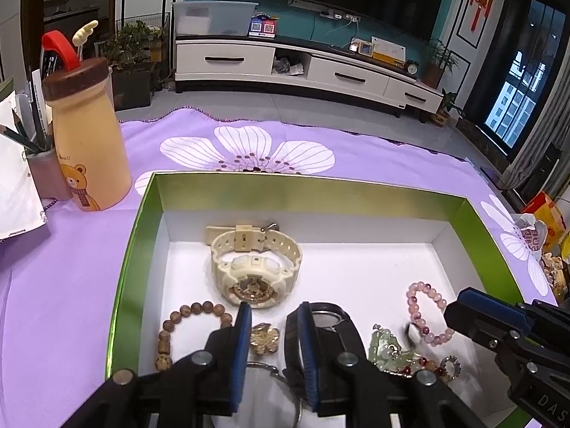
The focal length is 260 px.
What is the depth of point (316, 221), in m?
0.21
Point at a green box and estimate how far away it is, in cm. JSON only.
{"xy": [132, 245], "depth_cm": 12.0}
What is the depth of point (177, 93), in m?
1.43
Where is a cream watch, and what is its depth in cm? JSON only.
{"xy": [254, 265], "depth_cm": 15.7}
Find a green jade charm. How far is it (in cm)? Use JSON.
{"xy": [388, 347], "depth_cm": 17.4}
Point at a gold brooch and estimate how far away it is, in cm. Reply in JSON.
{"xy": [265, 338], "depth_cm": 16.6}
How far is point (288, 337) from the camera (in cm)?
15.3
